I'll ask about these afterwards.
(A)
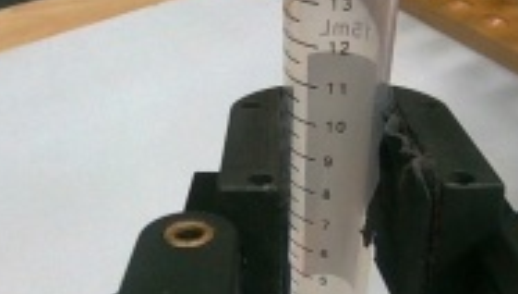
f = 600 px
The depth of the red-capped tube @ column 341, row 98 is 7.6 cm.
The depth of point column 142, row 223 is 28.2 cm.
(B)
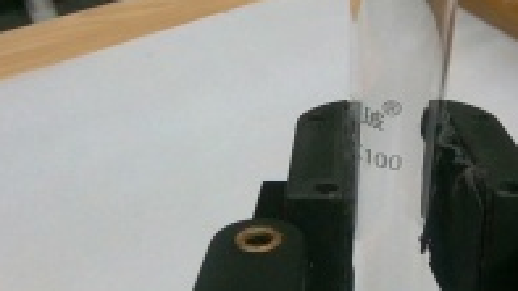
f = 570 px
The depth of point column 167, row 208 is 27.5 cm.
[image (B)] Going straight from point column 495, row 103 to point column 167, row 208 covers 18.8 cm.
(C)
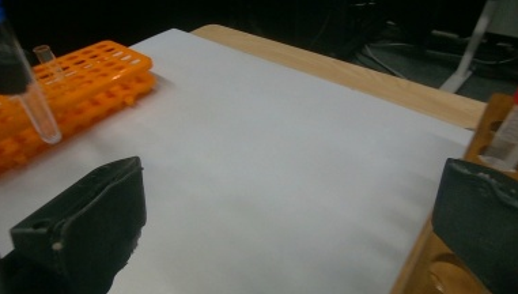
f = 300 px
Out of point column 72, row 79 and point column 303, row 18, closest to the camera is point column 72, row 79.
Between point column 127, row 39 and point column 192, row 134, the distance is 94.4 cm.
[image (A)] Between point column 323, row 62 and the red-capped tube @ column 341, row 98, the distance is 0.6 cm.
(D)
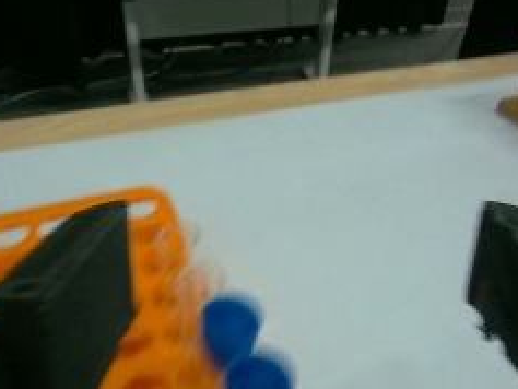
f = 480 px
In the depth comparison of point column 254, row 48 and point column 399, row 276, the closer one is point column 399, row 276.
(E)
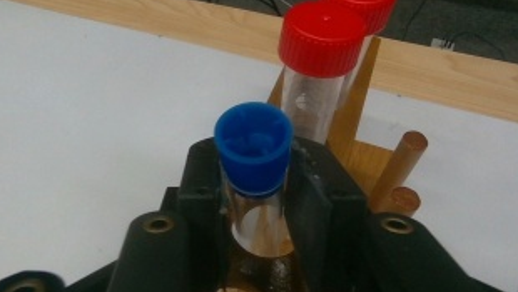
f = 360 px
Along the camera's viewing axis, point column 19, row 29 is 32.0 cm out.
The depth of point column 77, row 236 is 19.2 cm.
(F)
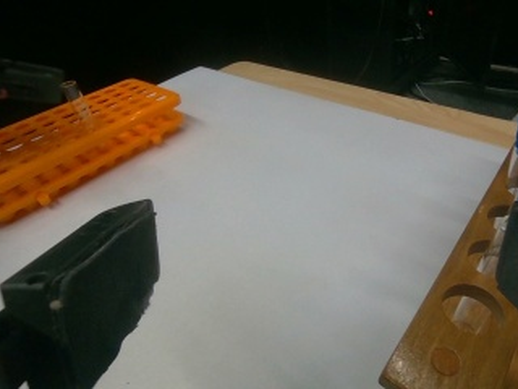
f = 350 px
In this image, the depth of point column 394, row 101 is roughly 49.2 cm.
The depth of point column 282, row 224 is 31.0 cm.
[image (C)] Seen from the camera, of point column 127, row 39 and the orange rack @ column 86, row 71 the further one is point column 127, row 39.
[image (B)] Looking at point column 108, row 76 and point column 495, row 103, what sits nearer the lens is point column 495, row 103.
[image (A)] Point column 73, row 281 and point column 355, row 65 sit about 21.6 cm from each other.
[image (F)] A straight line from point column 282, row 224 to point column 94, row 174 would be 24.1 cm long.
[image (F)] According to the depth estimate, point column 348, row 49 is 148.9 cm from the camera.
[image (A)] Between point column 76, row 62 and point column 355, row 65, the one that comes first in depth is point column 355, row 65.
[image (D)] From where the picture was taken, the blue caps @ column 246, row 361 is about 11.1 cm away.
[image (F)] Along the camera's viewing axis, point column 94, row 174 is 42.1 cm out.
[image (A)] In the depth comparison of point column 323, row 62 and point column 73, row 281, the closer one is point column 323, row 62.
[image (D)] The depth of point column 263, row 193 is 36.2 cm.
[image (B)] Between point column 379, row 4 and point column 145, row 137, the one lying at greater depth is point column 145, row 137.
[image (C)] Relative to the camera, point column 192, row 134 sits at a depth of 34.7 cm.
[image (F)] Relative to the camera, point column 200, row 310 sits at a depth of 25.7 cm.
